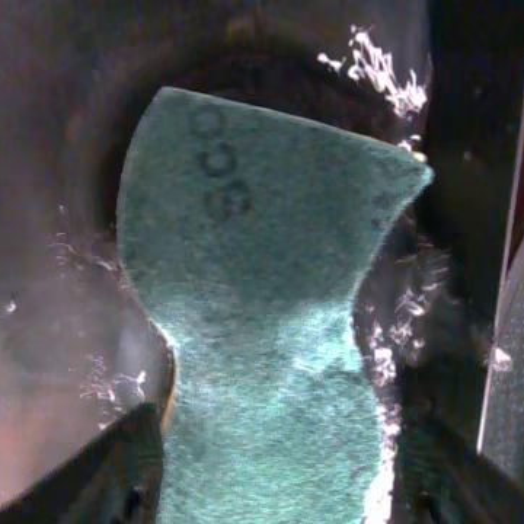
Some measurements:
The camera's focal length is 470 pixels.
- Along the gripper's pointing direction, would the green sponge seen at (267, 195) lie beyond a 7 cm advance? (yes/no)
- no
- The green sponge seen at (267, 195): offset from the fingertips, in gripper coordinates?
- left 0.2 cm, up 4.0 cm, forward 2.8 cm
